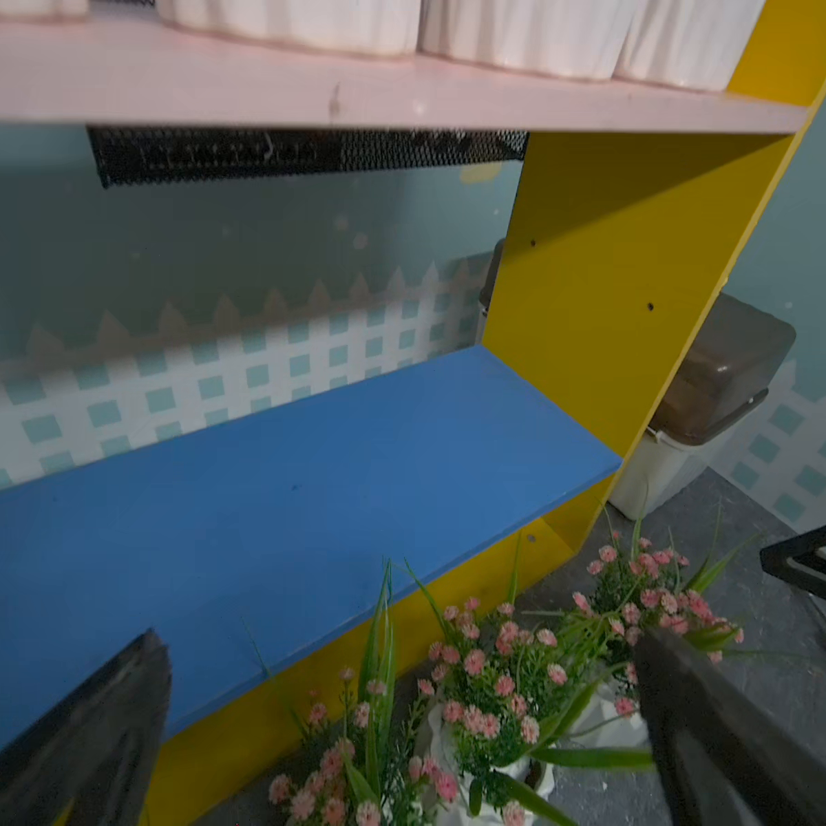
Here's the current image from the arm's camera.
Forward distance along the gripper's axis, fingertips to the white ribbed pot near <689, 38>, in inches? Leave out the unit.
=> 8.1
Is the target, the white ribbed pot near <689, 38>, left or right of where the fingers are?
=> right
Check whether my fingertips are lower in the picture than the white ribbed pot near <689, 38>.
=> yes
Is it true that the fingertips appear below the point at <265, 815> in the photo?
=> no
